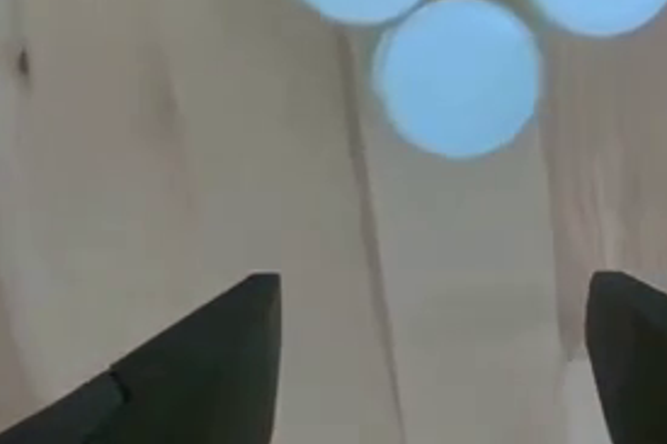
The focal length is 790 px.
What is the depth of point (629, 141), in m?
0.20
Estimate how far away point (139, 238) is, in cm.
19.6
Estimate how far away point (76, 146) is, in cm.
19.1
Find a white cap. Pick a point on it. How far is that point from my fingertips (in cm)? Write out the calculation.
Where the fingertips would meet: at (442, 302), depth: about 10.9 cm
White cap: at (459, 61), depth: about 12.8 cm
Forward = object depth - fingertip depth = 12.8 - 10.9 = 1.9 cm
Right of the fingertips: about 0.5 cm
Down from the fingertips: about -3.6 cm
Total distance = sqrt(forward^2 + right^2 + down^2) = sqrt(1.9^2 + 0.5^2 + (-3.6)^2) = 4.1 cm
